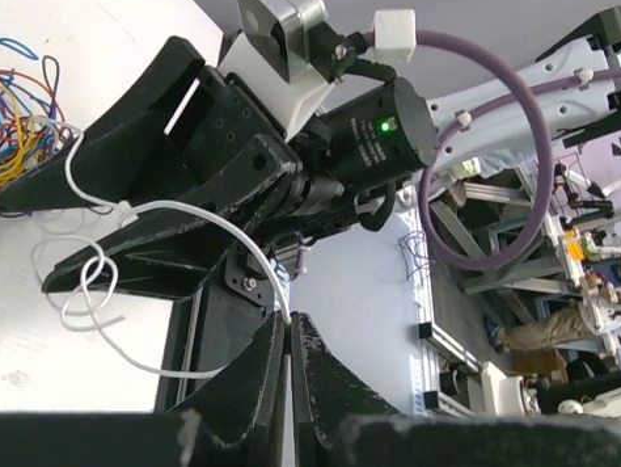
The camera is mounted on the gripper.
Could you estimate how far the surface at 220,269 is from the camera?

about 0.52 m

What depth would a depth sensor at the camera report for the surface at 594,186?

about 3.39 m

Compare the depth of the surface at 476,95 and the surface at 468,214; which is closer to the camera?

the surface at 476,95

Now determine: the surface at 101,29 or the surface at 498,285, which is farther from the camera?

the surface at 498,285

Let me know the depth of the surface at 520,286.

about 3.88 m

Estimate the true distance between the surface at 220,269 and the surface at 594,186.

about 3.47 m

